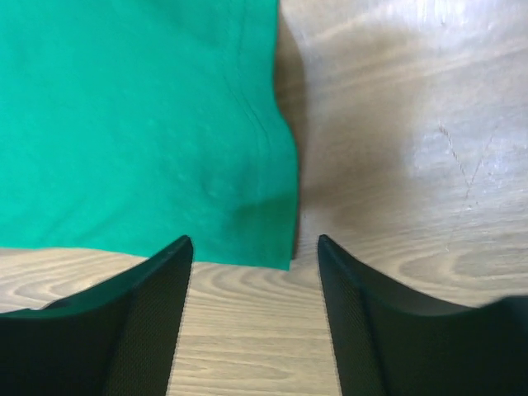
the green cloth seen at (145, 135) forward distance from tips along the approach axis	5.6 cm.
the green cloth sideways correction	Left 5.8 cm.
